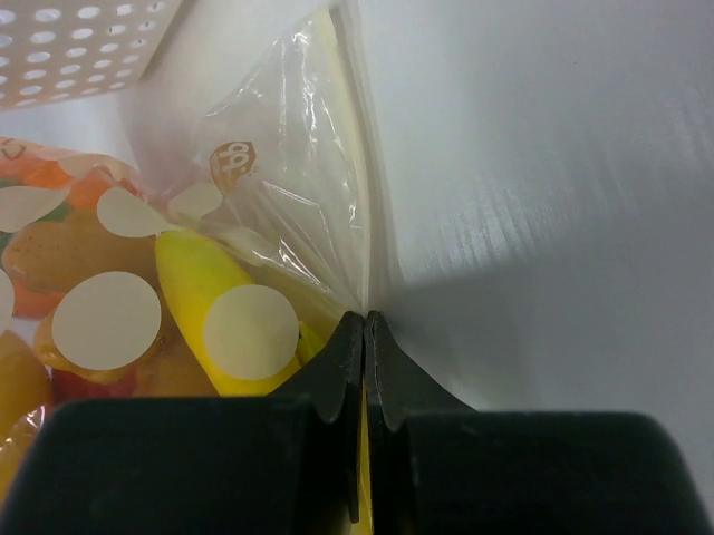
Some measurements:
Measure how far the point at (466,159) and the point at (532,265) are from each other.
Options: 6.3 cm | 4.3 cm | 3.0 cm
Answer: 3.0 cm
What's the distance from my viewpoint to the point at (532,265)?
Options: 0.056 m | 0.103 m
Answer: 0.103 m
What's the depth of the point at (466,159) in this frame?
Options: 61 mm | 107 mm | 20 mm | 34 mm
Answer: 107 mm
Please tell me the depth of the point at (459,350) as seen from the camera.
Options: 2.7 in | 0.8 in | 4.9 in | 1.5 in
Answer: 4.9 in
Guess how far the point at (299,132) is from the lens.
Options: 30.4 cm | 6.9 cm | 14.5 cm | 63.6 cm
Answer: 14.5 cm
